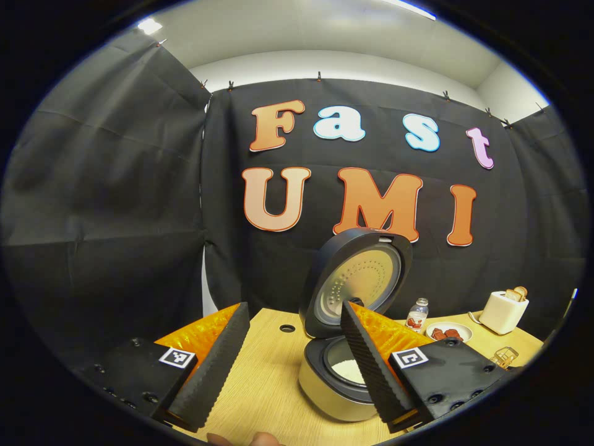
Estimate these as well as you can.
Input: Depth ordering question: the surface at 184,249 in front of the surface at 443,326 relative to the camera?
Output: No
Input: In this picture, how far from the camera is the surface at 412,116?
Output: 67.9 cm
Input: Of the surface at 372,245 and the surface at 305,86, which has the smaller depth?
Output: The surface at 372,245
